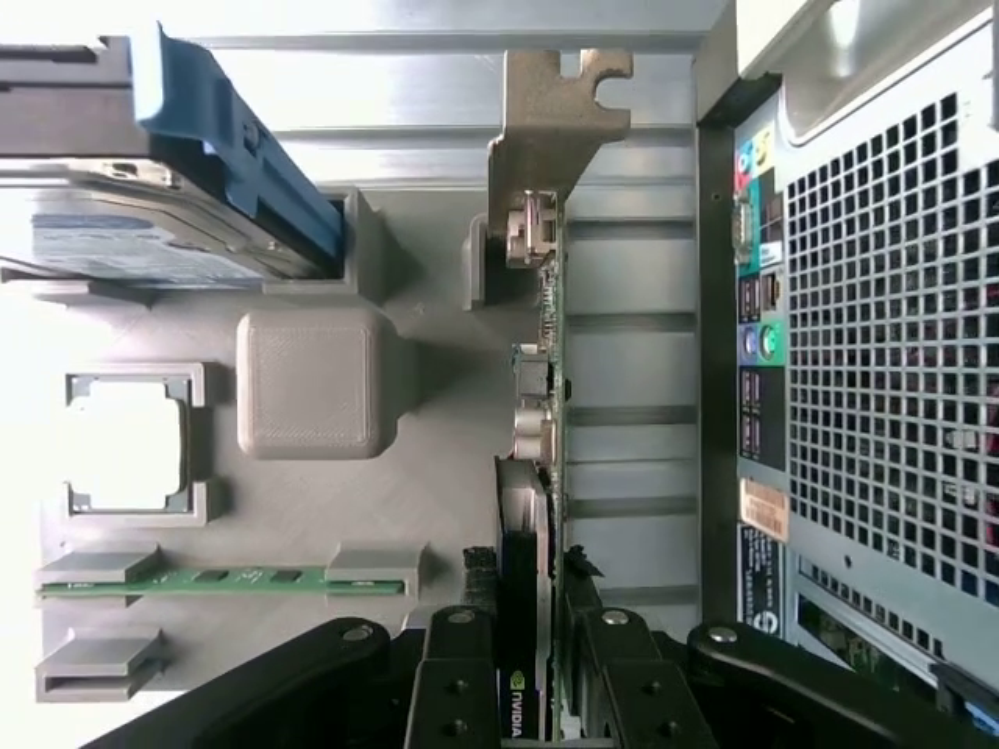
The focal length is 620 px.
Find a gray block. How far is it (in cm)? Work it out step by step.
Pixel: (314, 365)
Endpoints: (238, 380), (397, 380)
Size in the image = 397 - 238 = 159 px
Actual size ≈ 3.0 cm
Depth = focal length · actual size / size in the image = 620 · 3.0 / 159 = 11.7 cm
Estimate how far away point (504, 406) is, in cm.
25.8
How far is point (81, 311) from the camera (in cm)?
24.8
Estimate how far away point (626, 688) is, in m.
0.083
